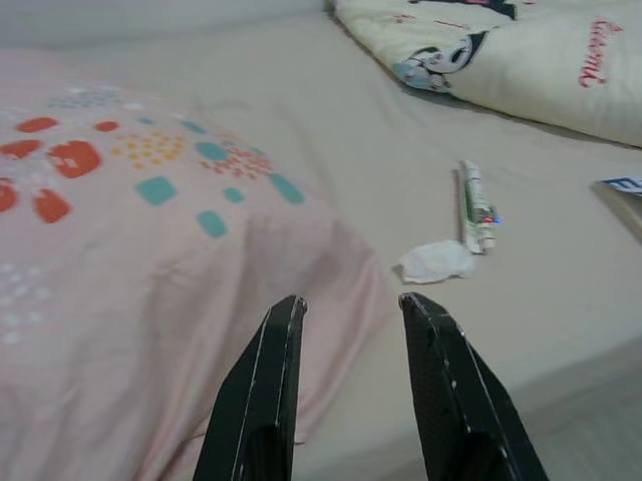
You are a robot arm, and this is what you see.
(1) Which is the far one, the spot at (92, 426) or the spot at (85, 135)?
Options: the spot at (92, 426) | the spot at (85, 135)
Solution: the spot at (85, 135)
(2) Need depth of the spot at (14, 117) from the camera.
Options: 217 mm | 130 mm | 363 mm
Solution: 363 mm
(3) The spot at (1, 362) is how far from the camera?
Options: 512 mm | 235 mm | 1116 mm | 108 mm
Solution: 235 mm
(4) Which is nearest the camera out of the spot at (242, 461) and the spot at (150, 141)?
Options: the spot at (242, 461) | the spot at (150, 141)
Solution: the spot at (242, 461)
(5) What is the distance between the camera and the spot at (263, 325)?
Options: 92 mm | 43 mm
Solution: 92 mm
